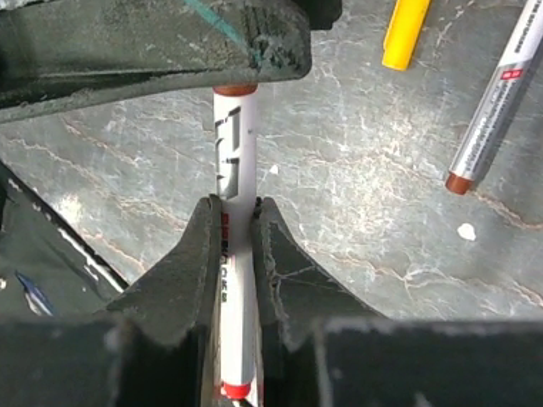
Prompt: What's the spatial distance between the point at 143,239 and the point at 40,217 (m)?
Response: 0.107 m

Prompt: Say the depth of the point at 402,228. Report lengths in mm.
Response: 252 mm

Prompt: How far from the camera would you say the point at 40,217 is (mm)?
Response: 404 mm

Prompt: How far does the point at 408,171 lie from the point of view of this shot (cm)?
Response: 24.7 cm

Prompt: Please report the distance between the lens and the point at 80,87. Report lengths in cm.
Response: 11.5 cm

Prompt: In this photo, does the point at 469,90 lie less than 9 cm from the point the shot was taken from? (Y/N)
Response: N

